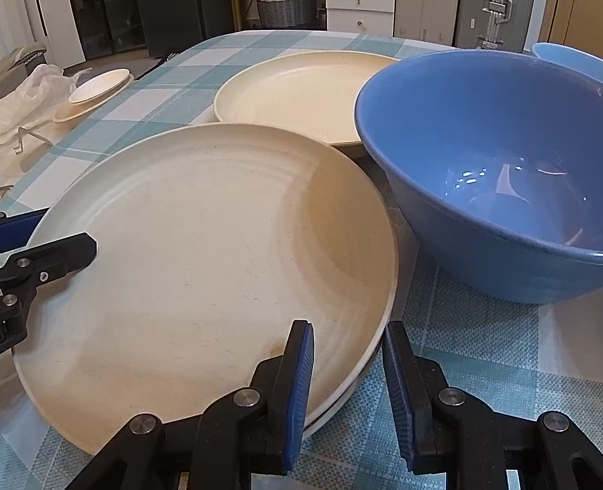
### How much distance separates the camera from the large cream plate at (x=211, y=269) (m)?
0.184 m

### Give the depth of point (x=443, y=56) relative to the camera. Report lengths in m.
0.190 m

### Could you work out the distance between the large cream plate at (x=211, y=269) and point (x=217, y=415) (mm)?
119 mm

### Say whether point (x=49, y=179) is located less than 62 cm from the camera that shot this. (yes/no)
Yes

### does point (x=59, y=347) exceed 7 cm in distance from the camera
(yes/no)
Yes

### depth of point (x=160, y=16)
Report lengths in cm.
194.7 cm

